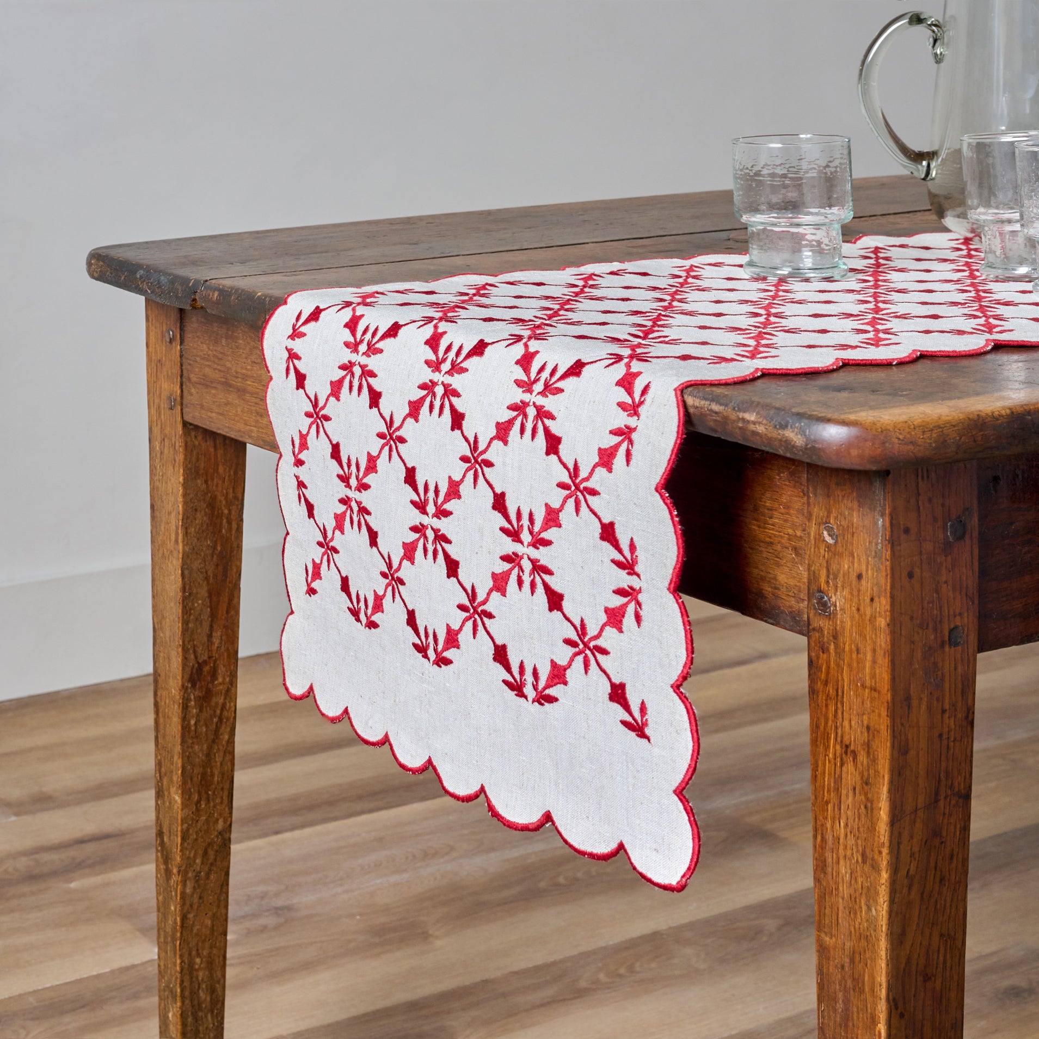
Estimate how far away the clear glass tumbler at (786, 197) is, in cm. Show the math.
Endpoints: (792, 134), (792, 277)
Real size ≈ 9.4 cm
Apparent size = 277 - 134 = 143 px
Focal length ≈ 3150 px
Distance from the camera = focal length × real size / apparent size = 3150 × 9.4 / 143 = 207.1 cm
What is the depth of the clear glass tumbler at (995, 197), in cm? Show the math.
Endpoints: (999, 131), (999, 278)
Real size ≈ 9.5 cm
Apparent size = 278 - 131 = 147 px
Distance from the camera = focal length × real size / apparent size = 3150 × 9.5 / 147 = 203.6 cm
